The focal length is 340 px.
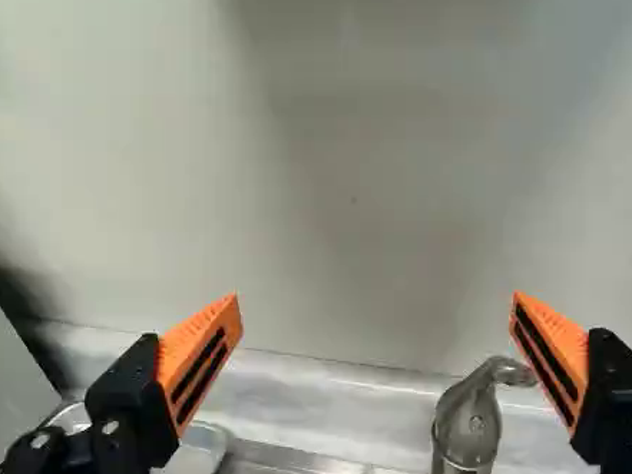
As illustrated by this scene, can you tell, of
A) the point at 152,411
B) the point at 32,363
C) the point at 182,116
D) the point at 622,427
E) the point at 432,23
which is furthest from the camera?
the point at 32,363

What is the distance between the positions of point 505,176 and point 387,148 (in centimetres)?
9.4

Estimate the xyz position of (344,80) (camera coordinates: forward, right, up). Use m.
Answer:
(0.250, 0.022, 0.117)

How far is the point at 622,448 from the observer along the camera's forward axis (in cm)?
8.5

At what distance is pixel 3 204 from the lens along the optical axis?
1.452 feet

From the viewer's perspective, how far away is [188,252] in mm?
391

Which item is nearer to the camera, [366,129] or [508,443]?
[366,129]

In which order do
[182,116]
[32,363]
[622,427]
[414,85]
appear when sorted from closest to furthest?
1. [622,427]
2. [414,85]
3. [182,116]
4. [32,363]

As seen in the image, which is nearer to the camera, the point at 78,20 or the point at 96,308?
the point at 78,20

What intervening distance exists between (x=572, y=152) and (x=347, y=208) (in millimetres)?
181

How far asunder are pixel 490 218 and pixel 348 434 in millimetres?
307

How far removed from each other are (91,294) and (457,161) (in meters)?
0.466

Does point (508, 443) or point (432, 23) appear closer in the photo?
point (432, 23)

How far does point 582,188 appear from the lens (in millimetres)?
228

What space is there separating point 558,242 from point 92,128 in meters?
0.427

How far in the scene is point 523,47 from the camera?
0.656 feet

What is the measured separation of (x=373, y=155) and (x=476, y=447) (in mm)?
225

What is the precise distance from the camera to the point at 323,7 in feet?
0.758

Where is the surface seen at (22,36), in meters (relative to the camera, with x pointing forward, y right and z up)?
(0.323, -0.250, 0.173)

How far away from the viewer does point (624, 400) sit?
0.292ft

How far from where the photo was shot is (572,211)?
0.783 ft

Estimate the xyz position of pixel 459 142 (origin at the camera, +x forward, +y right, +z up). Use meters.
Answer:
(0.243, 0.109, 0.072)

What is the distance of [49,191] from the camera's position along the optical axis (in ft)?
1.339
